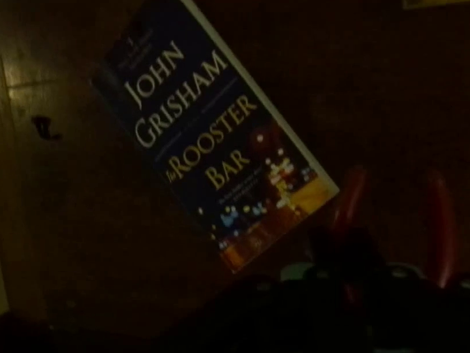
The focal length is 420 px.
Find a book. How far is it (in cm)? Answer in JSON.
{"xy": [197, 132], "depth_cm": 31.2}
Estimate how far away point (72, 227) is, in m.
0.416
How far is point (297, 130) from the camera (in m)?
0.314
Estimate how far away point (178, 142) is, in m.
0.320
